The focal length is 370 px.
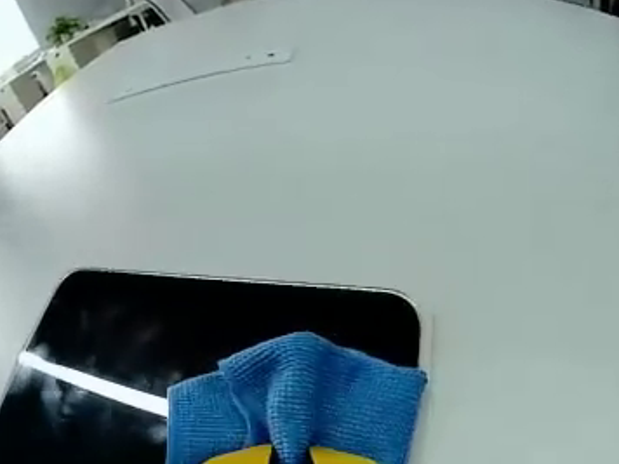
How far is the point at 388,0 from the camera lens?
607 mm

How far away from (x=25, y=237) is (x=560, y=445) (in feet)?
1.40

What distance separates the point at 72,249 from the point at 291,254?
0.590ft

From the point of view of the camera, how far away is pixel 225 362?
0.12m

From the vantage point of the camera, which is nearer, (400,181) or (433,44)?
(400,181)

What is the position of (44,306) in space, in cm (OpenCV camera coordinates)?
(-18.7, 4.7, 20.5)

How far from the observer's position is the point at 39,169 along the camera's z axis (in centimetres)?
38.7

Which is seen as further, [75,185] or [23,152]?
[23,152]

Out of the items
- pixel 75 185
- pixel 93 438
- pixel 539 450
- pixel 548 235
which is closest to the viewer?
pixel 539 450

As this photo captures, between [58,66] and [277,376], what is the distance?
436.0 centimetres

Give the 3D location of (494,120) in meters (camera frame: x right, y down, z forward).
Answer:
(0.149, -0.093, 0.258)

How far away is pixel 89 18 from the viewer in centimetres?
387.7

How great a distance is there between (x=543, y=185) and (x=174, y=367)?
0.24m

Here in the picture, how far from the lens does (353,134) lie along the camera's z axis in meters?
0.27

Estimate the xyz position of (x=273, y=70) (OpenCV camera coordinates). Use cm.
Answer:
(-3.7, -19.1, 39.8)

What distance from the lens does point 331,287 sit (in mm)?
170

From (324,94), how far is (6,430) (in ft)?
1.19

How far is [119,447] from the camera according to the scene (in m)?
0.13

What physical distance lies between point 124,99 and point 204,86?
0.508ft

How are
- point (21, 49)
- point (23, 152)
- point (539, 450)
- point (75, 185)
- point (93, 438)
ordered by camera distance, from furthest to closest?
point (21, 49) → point (23, 152) → point (75, 185) → point (93, 438) → point (539, 450)

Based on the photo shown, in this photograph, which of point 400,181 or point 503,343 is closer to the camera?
point 503,343

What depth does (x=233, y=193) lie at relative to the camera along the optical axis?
242 mm

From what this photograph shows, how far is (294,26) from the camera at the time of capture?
53.5 cm
